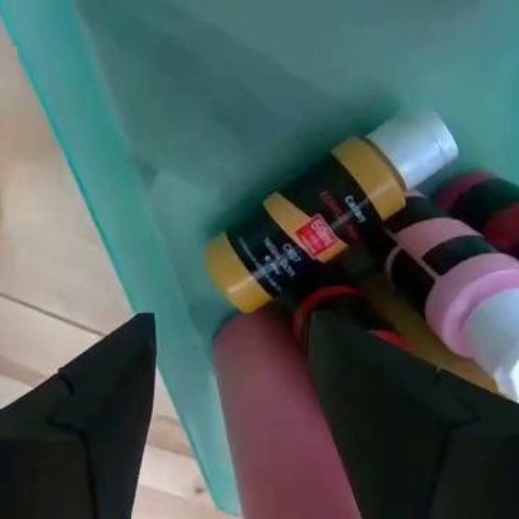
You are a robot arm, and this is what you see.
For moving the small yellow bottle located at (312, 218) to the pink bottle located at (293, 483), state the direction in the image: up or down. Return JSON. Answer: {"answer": "down"}
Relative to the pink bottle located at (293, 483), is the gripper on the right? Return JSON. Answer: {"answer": false}
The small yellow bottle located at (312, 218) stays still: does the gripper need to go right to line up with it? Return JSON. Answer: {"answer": true}
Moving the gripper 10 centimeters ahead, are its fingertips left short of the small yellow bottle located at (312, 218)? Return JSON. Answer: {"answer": false}
